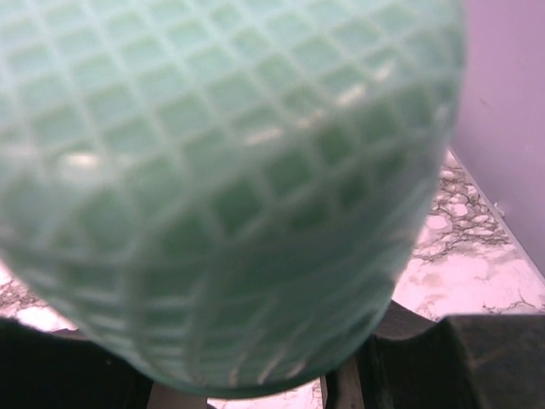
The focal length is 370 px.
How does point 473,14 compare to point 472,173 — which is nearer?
point 473,14

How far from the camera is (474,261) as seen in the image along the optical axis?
49.5 cm

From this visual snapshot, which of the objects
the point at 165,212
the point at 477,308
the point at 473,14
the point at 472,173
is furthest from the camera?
the point at 472,173

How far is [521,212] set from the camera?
524 mm

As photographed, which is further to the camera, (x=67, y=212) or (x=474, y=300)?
(x=474, y=300)

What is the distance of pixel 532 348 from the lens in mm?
31

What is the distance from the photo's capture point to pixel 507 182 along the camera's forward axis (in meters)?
0.538

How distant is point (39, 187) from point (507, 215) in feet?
2.043

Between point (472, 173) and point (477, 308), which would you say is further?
point (472, 173)

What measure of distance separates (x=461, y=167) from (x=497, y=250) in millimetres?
147

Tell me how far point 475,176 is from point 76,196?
2.093 ft

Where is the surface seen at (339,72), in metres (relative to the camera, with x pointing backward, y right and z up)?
(-0.050, 0.009, 0.018)

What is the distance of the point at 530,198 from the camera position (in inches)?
19.82

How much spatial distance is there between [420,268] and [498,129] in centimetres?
24.1

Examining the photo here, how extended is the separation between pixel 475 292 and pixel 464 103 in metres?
0.307

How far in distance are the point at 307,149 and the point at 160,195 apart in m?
0.019

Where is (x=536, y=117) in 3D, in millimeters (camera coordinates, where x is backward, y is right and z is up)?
(-463, 343, 113)

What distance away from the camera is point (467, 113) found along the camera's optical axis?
0.586 m

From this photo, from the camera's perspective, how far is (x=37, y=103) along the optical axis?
0.048 m

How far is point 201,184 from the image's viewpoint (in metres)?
0.046

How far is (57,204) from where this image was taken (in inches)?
1.82

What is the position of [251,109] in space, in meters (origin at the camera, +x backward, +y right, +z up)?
(-0.048, -0.003, 0.012)

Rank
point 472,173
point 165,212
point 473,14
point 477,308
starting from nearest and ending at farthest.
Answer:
point 165,212
point 477,308
point 473,14
point 472,173
